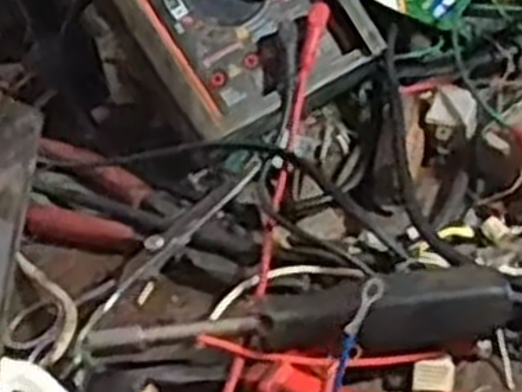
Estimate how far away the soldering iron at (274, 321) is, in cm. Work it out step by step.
Opposite edges: (92, 334), (515, 305)
Actual size across the line of sight: about 16.4 cm
Size in pixels = sqrt((515 - 92)^2 + (334 - 305)^2) = 424 px
Focal length: about 1050 px
Distance from the camera = focal length * actual size / size in pixels = 1050 * 16.4 / 424 = 40.6 cm
